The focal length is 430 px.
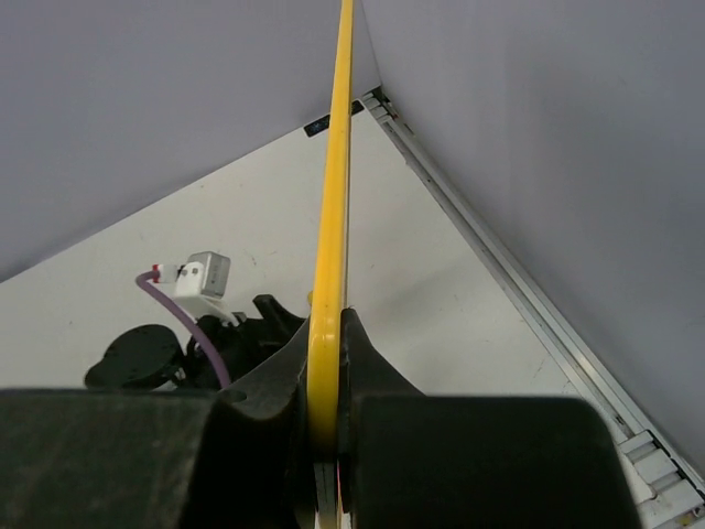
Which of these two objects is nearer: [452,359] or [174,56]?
[452,359]

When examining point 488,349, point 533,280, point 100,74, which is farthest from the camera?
point 100,74

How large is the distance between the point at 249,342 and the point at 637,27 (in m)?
0.37

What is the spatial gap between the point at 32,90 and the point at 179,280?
1.340 feet

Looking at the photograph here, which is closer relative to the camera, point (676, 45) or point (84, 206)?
point (676, 45)

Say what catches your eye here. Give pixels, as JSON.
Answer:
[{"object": "yellow strip", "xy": [333, 198]}]

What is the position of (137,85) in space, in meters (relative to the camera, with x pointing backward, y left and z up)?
(-0.621, 0.314, 0.270)

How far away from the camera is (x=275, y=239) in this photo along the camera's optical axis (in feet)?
2.17

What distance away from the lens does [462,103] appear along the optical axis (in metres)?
0.50

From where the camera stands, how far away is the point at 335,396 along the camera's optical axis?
0.09 meters

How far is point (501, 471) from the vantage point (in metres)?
0.03

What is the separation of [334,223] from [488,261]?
47.9cm

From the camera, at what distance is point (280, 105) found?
0.74 m

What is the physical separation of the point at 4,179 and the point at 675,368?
88.5cm

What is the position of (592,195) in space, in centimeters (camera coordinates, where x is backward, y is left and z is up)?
(-36.0, -20.1, 6.3)

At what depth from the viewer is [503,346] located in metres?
0.49

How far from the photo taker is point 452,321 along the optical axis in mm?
522

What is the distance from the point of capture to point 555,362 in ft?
1.53
